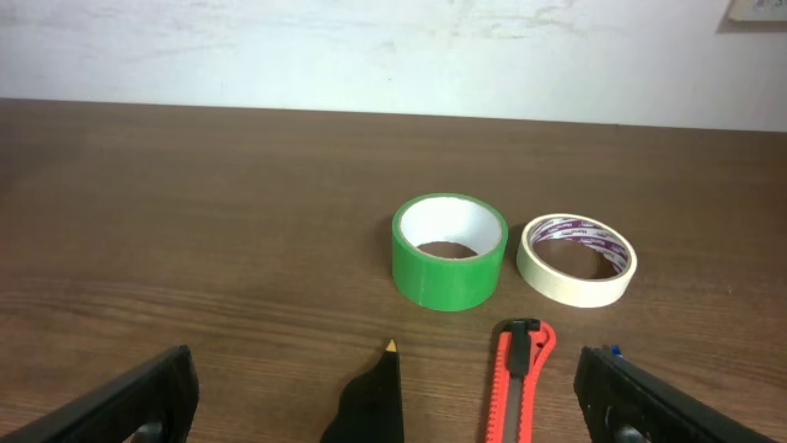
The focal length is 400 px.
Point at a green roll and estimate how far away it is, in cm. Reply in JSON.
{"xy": [446, 283], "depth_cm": 29.0}
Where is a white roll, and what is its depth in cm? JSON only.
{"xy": [581, 293], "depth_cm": 30.2}
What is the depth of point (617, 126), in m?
0.578
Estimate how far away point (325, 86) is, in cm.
60.2
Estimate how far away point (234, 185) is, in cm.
45.2
